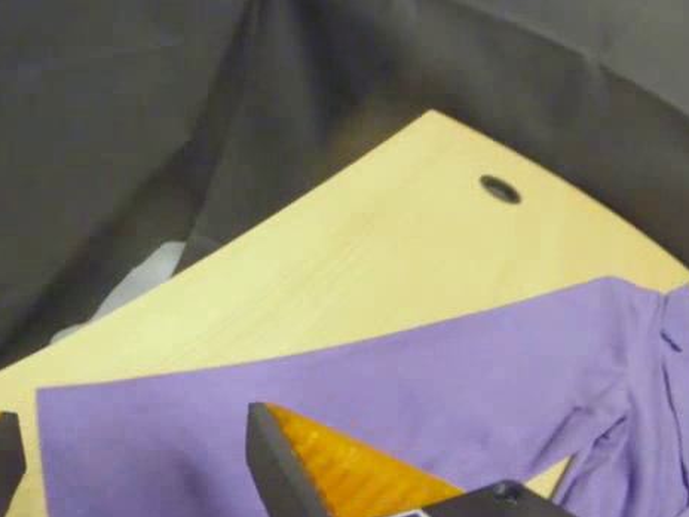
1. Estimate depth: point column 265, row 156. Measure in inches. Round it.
About 42 inches
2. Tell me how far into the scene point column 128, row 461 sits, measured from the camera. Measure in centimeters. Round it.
About 19 centimeters
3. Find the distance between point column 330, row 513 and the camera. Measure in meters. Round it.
About 0.10 meters
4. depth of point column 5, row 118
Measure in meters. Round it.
About 0.53 meters
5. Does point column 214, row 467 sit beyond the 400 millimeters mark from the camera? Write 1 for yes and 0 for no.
0
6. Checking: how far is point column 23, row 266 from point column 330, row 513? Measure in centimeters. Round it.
About 84 centimeters
